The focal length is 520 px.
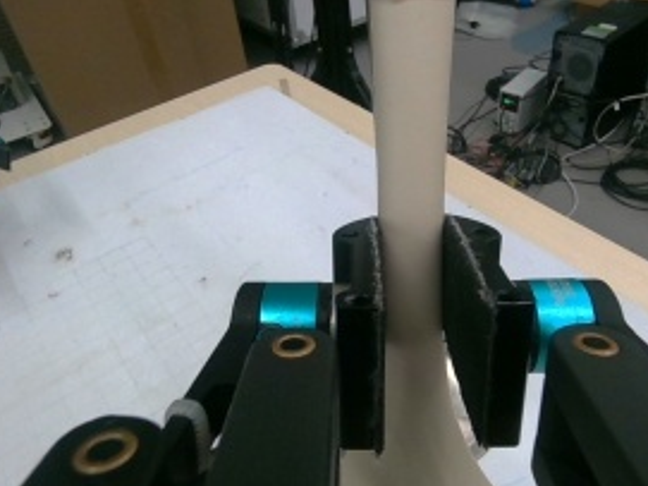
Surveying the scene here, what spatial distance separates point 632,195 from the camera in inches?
57.60

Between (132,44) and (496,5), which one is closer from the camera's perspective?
(132,44)

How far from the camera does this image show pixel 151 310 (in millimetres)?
455

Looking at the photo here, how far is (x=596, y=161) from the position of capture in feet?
5.331

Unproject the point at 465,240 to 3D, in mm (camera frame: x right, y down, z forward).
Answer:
(26, 0, 93)

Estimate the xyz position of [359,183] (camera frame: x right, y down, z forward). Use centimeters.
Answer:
(3.9, -6.4, 55.7)

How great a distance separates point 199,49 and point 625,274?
1.893 meters

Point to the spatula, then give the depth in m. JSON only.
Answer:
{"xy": [410, 197], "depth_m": 0.098}

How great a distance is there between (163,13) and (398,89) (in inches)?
79.98

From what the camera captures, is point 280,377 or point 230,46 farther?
point 230,46

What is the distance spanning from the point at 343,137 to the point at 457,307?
555 millimetres

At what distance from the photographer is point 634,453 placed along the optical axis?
0.048 meters

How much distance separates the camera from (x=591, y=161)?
1628 millimetres

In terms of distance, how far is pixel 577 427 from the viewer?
0.059 meters

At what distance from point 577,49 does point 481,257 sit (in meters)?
1.707

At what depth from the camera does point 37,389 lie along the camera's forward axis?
0.408m

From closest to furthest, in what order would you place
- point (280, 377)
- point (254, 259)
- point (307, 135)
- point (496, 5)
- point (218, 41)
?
point (280, 377) → point (254, 259) → point (307, 135) → point (218, 41) → point (496, 5)

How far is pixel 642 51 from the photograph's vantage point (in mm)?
1583
